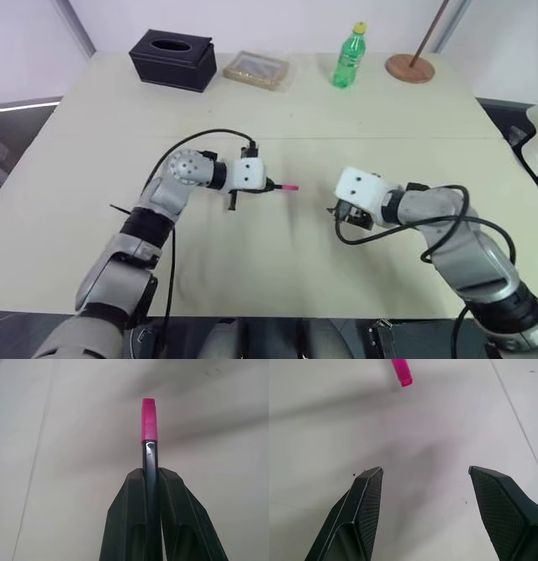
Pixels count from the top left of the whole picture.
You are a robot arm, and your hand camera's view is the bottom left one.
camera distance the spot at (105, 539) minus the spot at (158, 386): -117 millimeters.
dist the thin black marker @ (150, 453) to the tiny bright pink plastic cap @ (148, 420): 23 millimeters.
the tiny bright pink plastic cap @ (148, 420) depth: 106 millimeters.
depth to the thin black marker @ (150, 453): 96 millimeters.
